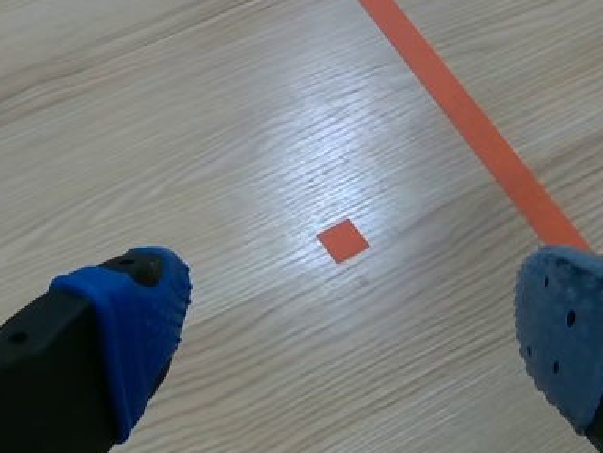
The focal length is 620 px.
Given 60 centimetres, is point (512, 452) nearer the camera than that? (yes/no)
yes
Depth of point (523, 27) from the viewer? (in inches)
15.3 inches
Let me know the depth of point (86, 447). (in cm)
9.9 centimetres
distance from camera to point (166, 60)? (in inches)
14.9 inches
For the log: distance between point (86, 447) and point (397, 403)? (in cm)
20.8 centimetres
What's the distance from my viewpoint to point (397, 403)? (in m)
0.286 metres
